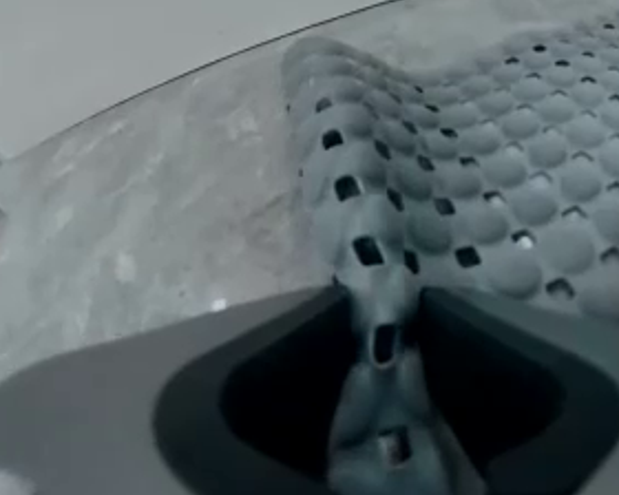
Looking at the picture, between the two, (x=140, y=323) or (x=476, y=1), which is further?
(x=476, y=1)

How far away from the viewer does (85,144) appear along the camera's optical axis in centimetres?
40.0

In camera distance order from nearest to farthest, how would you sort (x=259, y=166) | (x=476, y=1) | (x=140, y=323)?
(x=140, y=323) → (x=259, y=166) → (x=476, y=1)

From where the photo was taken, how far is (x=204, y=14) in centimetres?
35.7

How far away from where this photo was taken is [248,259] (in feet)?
0.616

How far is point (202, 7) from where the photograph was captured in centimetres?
35.0

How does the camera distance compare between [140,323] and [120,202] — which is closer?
[140,323]

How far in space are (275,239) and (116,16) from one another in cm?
40.6

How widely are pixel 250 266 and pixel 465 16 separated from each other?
0.312 metres

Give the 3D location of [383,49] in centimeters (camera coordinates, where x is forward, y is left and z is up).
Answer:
(27.1, -6.6, 18.4)

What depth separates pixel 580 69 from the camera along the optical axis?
0.124m

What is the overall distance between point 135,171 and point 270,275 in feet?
0.655

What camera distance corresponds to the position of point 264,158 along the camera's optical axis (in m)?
0.233

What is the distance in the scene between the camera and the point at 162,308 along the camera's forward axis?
0.192 meters

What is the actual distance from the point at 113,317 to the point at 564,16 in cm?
42.0

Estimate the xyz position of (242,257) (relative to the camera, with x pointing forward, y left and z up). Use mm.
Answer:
(190, 36, -6)

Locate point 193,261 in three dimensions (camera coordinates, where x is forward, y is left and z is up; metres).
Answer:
(0.203, 0.067, -0.010)

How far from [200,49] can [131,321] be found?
363 millimetres

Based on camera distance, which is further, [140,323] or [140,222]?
[140,222]

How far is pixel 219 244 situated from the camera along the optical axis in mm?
202

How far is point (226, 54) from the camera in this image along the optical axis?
1.319 ft

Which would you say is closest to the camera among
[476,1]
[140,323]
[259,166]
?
[140,323]

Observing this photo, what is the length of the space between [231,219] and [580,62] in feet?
0.746
